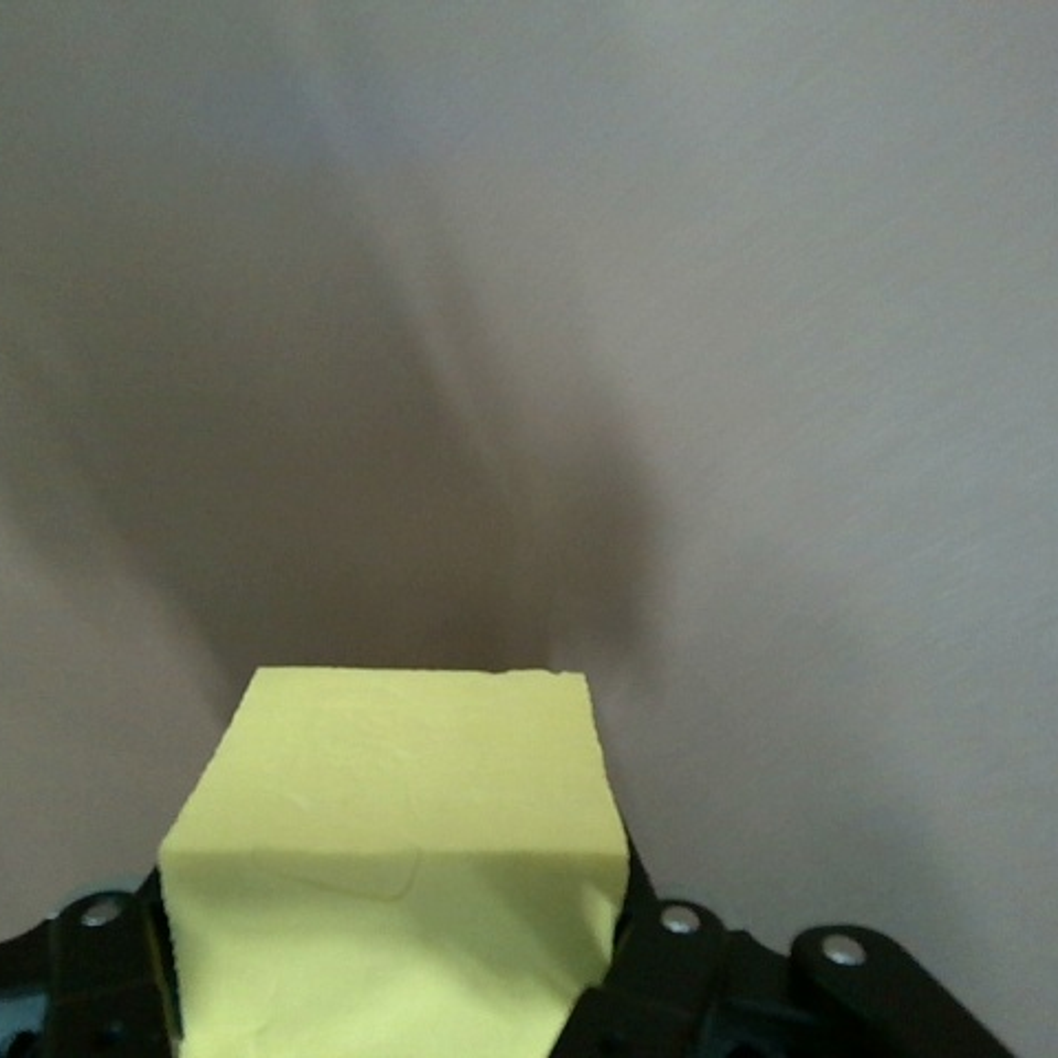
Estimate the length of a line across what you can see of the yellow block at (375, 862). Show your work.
Physical size ~ 5.8 cm
Opposite edges: (159, 862), (627, 862)
Apparent size = 627 - 159 = 468 px
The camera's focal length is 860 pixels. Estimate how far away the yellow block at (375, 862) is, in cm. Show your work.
Depth = focal length * physical size / apparent size = 860 * 5.8 / 468 = 10.7 cm
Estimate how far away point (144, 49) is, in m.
0.164
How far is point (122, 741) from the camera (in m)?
0.213
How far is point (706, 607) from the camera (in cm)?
17.5
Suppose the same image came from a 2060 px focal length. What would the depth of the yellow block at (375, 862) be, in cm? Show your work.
Depth = focal length * physical size / apparent size = 2060 * 5.8 / 468 = 25.5 cm
